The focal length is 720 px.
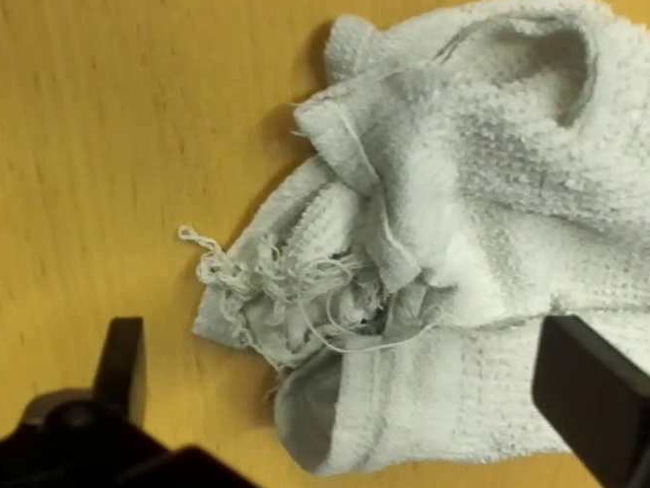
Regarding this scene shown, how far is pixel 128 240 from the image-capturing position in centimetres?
29.6

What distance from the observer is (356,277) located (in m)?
0.284

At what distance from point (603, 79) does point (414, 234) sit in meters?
0.077

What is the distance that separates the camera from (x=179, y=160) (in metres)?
0.285

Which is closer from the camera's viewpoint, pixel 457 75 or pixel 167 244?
pixel 457 75

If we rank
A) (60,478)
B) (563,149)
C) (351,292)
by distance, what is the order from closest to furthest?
(60,478), (563,149), (351,292)

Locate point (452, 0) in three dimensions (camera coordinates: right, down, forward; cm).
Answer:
(4.4, -8.6, 27.0)

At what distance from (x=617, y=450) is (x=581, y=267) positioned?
15.9 centimetres

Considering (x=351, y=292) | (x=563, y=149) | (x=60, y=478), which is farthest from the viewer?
(x=351, y=292)

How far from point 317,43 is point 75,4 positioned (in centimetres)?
9.0

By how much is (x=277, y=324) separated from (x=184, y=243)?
5.2 cm

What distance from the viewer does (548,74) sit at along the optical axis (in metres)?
0.261

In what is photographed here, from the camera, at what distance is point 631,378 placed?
5.17 inches

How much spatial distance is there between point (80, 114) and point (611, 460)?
0.219m

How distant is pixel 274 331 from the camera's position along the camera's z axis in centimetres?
29.9

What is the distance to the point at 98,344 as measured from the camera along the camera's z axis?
1.017 feet

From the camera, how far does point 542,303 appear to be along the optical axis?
285mm

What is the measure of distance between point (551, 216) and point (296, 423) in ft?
0.433

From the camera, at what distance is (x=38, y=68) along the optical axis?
264mm

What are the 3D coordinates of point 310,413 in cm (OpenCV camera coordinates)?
(-0.6, 7.2, 30.5)

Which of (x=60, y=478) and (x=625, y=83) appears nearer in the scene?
(x=60, y=478)

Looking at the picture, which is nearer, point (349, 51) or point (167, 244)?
point (349, 51)

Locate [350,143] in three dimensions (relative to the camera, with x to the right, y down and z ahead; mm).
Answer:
(8, -36, 269)
